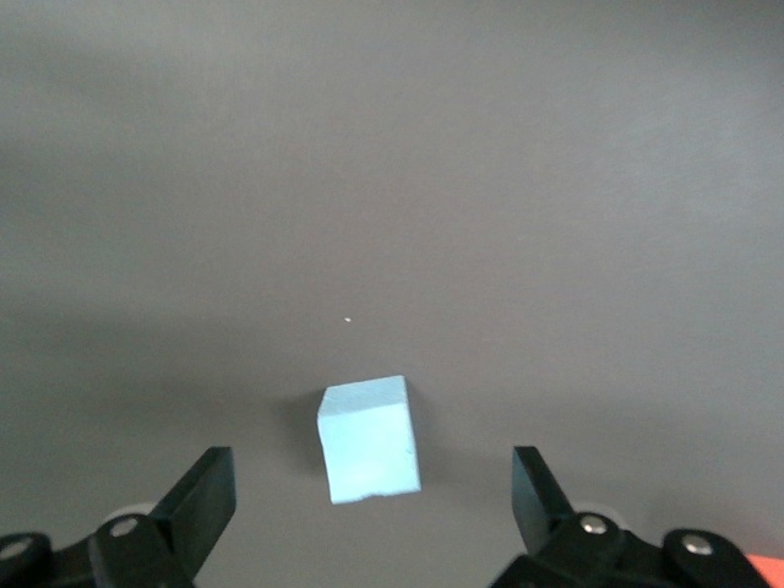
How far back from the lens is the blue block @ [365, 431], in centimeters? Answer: About 30 cm from the camera.
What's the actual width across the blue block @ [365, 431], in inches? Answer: Looks like 2 in.
